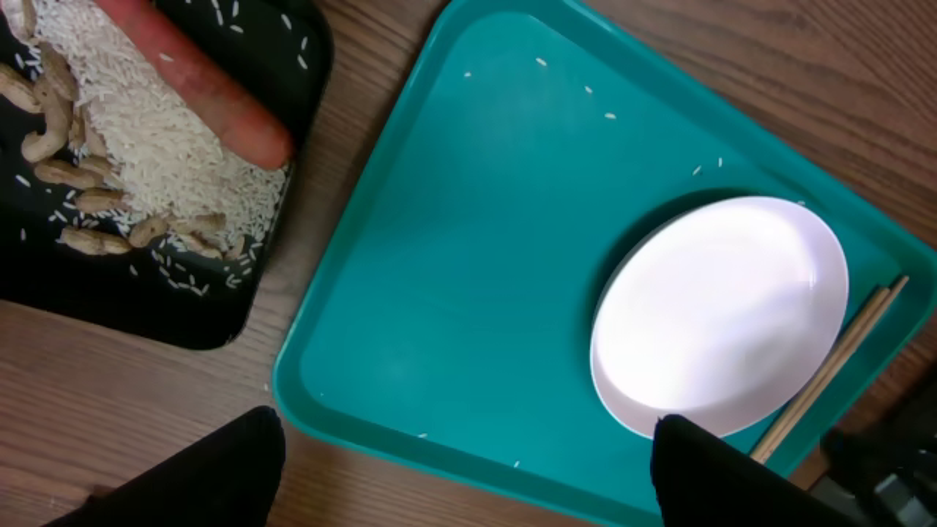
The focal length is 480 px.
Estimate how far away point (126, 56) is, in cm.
22.0
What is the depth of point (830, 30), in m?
0.28
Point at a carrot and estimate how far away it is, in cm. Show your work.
Location: (205, 88)
Endpoints: (179, 92), (211, 60)
Apparent span = sqrt((211 - 179)**2 + (92 - 60)**2) = 45 px
True span ~ 2.1 cm
Depth = focal length * true span / apparent span = 480 * 2.1 / 45 = 22.4 cm
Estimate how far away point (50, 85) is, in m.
0.22
